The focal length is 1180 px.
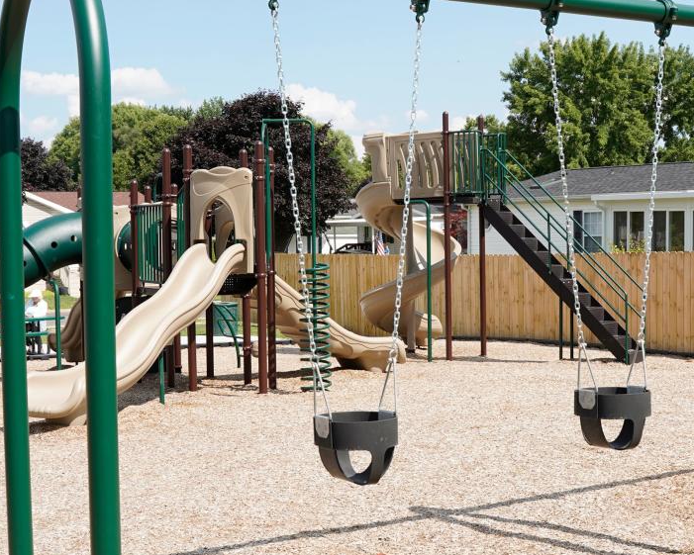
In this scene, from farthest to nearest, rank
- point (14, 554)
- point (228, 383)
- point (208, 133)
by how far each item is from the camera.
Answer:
point (208, 133)
point (228, 383)
point (14, 554)

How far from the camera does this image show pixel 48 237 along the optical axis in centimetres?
1700

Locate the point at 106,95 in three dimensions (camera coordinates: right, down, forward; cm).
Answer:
(-77, -58, 377)

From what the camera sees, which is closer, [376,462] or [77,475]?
[376,462]

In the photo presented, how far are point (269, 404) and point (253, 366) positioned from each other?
17.7ft

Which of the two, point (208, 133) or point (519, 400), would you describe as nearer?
point (519, 400)

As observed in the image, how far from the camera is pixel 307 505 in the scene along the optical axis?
8063 millimetres

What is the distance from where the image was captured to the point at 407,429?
11.5 meters

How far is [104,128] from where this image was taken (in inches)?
149

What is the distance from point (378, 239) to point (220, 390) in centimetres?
3225

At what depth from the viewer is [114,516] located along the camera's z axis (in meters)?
3.78

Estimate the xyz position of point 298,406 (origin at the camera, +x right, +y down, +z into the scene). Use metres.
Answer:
(-0.56, 1.50, 13.62)

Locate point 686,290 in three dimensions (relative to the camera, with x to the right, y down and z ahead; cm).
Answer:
(568, 22, 1988)

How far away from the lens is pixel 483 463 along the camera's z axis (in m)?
9.54

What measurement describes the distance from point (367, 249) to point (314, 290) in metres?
36.3

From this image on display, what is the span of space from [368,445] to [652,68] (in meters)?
63.1

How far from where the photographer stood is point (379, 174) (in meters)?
20.2

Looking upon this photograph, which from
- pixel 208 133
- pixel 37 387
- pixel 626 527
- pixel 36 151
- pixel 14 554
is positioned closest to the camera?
pixel 14 554

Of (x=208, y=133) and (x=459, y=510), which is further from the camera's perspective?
(x=208, y=133)

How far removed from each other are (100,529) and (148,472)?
5.84 metres

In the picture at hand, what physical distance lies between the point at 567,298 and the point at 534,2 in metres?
12.3

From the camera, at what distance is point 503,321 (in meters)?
23.3

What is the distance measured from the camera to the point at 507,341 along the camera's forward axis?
22.8 metres
